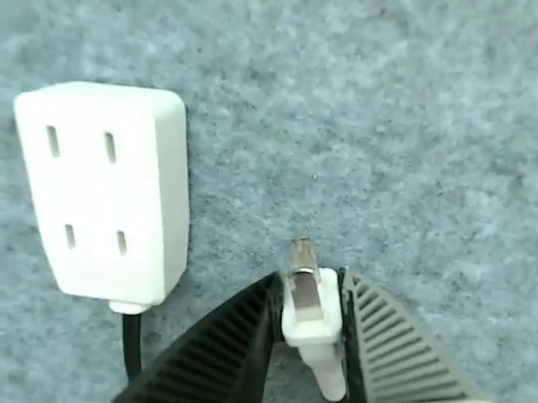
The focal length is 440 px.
- From the image, estimate how long the white rectangular outlet block at (x=102, y=191) really is. In centimetres, please.
- 5.1 cm
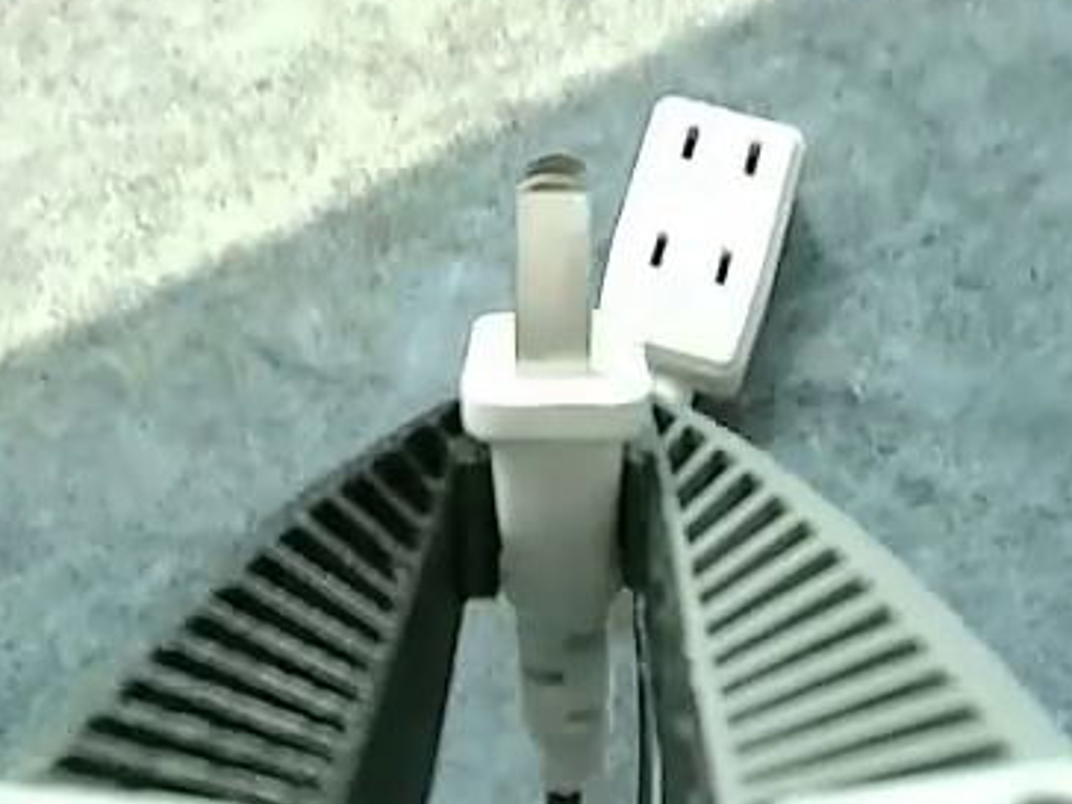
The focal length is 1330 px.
- From the image, estimate how long the white rectangular outlet socket at (x=702, y=248) really is. In centimetres, please.
- 5.0 cm
